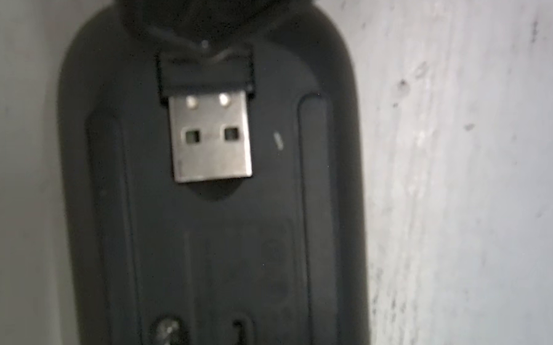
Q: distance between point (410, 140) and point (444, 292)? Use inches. roughly 1.3 inches
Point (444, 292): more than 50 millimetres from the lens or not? yep
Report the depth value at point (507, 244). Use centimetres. roughly 9.9 centimetres
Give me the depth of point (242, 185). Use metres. roughly 0.066 metres
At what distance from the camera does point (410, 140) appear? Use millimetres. roughly 93 millimetres
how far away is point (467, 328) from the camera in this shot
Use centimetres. roughly 10.1 centimetres
